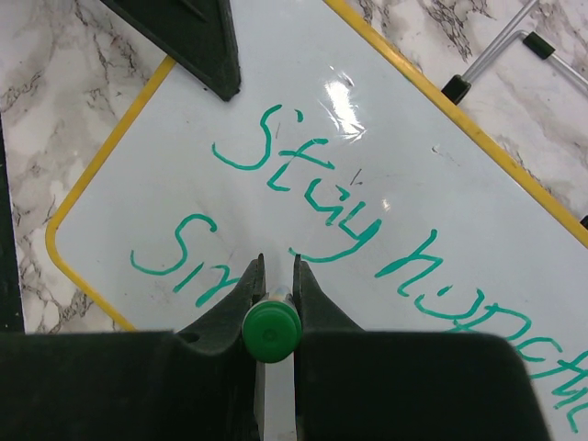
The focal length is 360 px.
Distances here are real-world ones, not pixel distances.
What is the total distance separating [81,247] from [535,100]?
366 millimetres

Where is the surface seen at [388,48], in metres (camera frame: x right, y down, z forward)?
(0.042, -0.081, 0.166)

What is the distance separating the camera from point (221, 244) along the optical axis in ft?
0.66

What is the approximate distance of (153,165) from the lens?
0.20m

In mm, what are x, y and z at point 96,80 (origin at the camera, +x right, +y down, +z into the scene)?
(-156, -111, 280)

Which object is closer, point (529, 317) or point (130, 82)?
point (529, 317)

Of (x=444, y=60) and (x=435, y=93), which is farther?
(x=444, y=60)

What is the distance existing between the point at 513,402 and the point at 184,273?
0.634 ft

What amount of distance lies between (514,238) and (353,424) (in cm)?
17.6

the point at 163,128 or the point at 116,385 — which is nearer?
the point at 116,385

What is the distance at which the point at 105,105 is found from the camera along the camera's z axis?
275 millimetres

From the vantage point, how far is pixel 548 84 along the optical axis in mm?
312

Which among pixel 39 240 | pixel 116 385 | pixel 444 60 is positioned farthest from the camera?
pixel 444 60

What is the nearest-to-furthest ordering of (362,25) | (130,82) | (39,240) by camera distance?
(362,25)
(39,240)
(130,82)

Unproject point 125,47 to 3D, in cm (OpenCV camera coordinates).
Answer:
(-13.8, -14.1, 28.8)

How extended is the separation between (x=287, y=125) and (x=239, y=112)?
0.085ft

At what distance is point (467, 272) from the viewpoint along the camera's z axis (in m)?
0.18

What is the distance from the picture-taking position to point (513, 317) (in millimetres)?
184

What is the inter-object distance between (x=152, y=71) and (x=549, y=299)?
1.010 feet

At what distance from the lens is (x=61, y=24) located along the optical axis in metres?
0.29

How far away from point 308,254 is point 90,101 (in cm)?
21.4

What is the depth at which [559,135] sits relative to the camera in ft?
0.99

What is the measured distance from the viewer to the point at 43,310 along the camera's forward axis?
0.778 feet
